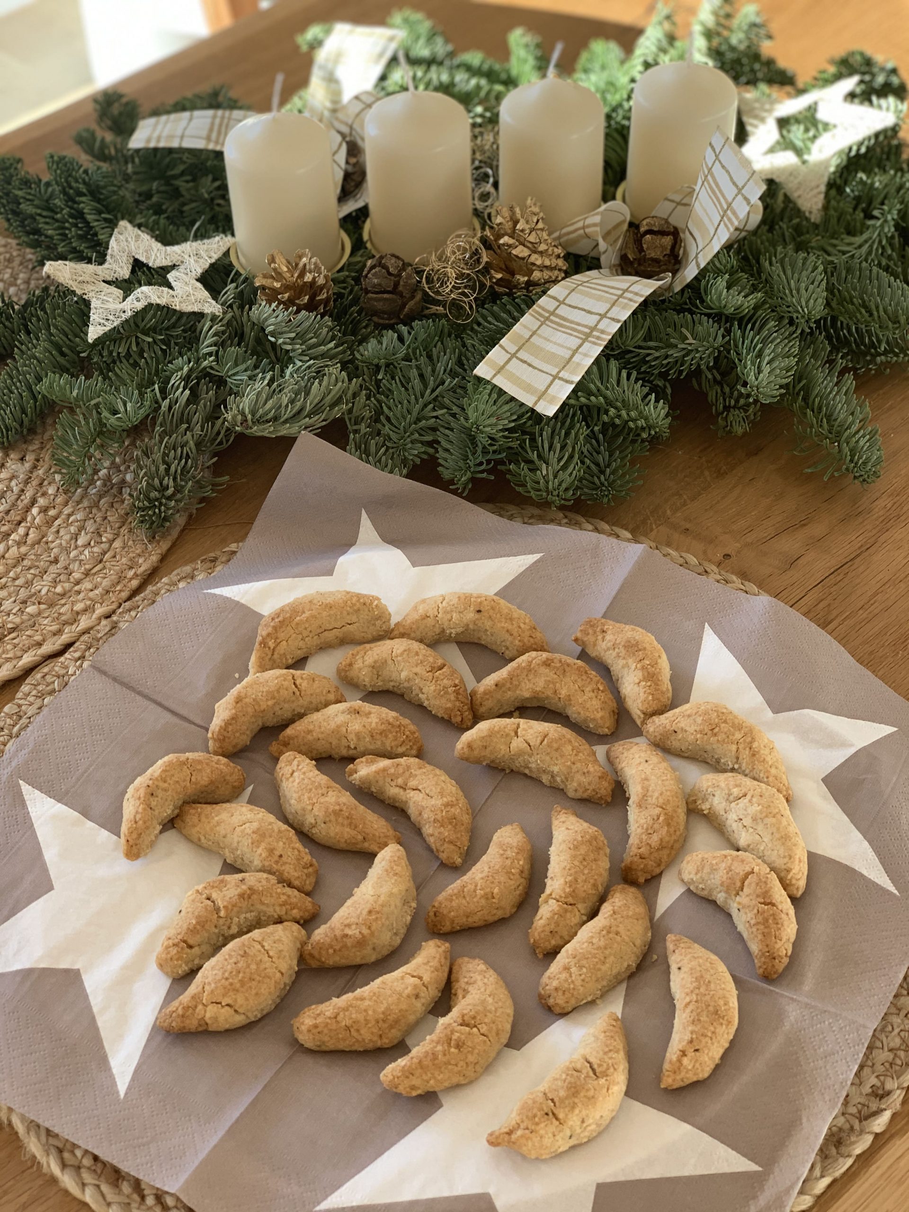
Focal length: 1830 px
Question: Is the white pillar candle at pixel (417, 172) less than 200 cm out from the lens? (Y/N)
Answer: Y.

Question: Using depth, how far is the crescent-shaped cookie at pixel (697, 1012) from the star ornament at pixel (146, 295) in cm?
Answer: 52.2

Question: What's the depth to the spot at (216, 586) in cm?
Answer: 98.4

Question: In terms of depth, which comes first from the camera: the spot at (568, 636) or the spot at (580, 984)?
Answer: spot at (580, 984)

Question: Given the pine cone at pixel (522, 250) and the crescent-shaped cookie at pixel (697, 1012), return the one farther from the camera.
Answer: pine cone

